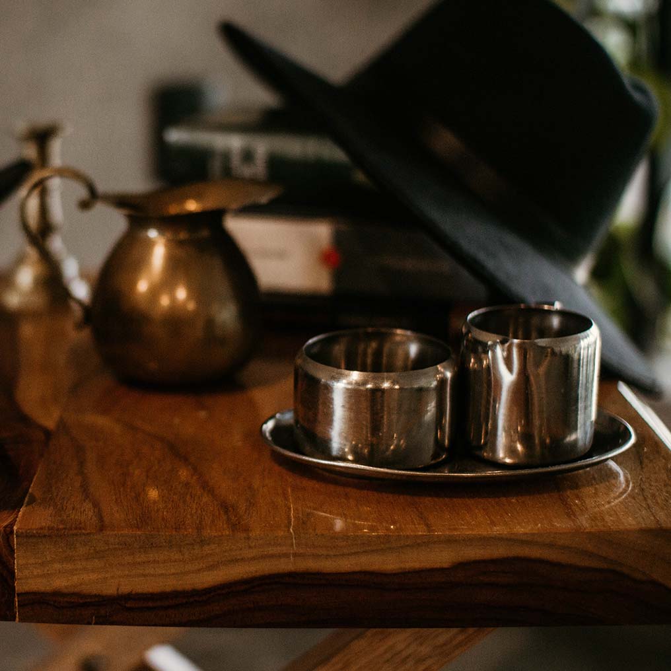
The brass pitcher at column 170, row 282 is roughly 15 cm across.
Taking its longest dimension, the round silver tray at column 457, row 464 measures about 18 cm.
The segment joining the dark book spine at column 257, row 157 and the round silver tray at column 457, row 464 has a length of 34 cm.
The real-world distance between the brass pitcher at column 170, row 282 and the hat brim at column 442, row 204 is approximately 17 cm.
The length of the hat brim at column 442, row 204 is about 34 cm.
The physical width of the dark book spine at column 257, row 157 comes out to 3 cm.
